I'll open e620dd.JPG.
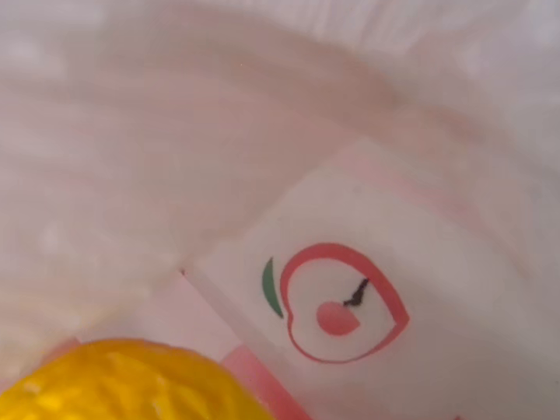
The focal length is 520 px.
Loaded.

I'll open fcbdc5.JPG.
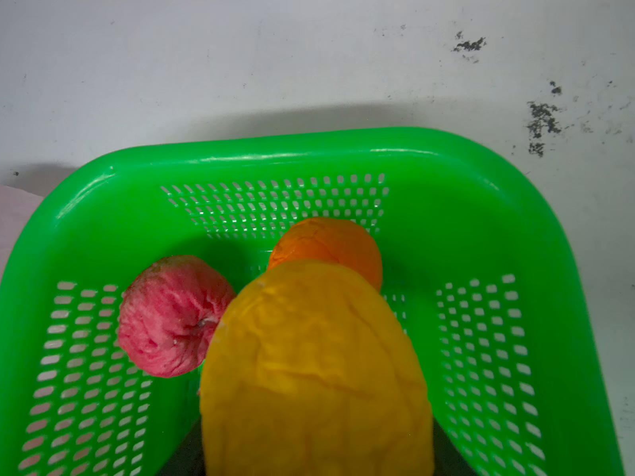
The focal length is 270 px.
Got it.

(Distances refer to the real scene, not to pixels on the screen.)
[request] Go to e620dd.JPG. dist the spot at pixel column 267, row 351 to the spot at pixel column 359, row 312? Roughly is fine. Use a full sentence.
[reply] As the crow flies, the spot at pixel column 267, row 351 to the spot at pixel column 359, row 312 is 38 mm.
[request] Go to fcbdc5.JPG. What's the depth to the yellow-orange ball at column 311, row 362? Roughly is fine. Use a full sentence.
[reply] The depth at the yellow-orange ball at column 311, row 362 is 62 mm.
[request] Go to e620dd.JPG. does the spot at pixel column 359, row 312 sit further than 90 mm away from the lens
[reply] yep
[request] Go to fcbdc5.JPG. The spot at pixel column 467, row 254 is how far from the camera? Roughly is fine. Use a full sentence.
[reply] Along the camera's viewing axis, the spot at pixel column 467, row 254 is 147 mm out.
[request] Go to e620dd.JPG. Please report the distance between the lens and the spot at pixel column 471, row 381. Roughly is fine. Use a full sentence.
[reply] The camera sees the spot at pixel column 471, row 381 at a depth of 201 mm.
